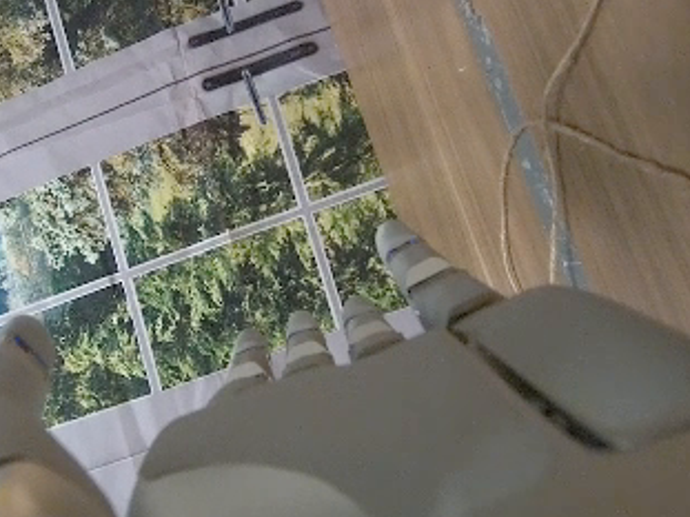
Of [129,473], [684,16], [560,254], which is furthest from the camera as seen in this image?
[129,473]

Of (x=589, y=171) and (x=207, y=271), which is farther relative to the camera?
(x=207, y=271)

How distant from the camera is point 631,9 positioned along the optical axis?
0.177 meters

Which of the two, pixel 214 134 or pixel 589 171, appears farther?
pixel 214 134

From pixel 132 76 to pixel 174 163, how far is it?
3.97 inches

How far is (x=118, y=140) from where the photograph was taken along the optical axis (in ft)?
1.583

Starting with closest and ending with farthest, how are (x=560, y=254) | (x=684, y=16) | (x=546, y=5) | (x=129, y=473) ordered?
(x=684, y=16) < (x=546, y=5) < (x=560, y=254) < (x=129, y=473)

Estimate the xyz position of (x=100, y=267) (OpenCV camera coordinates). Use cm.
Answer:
(-25.5, 0.9, 47.5)

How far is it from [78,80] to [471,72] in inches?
16.20

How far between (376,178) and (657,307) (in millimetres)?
331

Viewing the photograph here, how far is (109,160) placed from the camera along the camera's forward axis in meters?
0.480

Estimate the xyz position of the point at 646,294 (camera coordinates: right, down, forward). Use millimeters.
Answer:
(106, 12, 219)

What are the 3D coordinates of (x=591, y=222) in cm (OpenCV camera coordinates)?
(9.5, -1.4, 23.4)

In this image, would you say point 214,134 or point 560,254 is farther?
point 214,134

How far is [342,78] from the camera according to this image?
52.3cm

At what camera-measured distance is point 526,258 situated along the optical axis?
0.299 meters

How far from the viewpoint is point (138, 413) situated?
473mm

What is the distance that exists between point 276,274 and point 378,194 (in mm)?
127

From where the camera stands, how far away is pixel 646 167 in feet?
0.638

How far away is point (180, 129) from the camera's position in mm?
492

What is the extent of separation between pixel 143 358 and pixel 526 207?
0.373m

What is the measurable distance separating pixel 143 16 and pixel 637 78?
475 millimetres

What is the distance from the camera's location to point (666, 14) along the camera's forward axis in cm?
16.7
